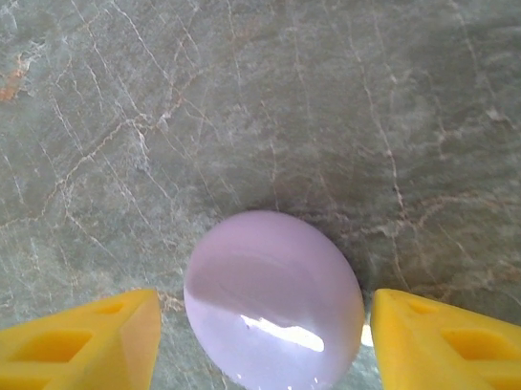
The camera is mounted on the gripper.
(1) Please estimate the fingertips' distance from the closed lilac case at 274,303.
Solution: The gap is 0.007m.
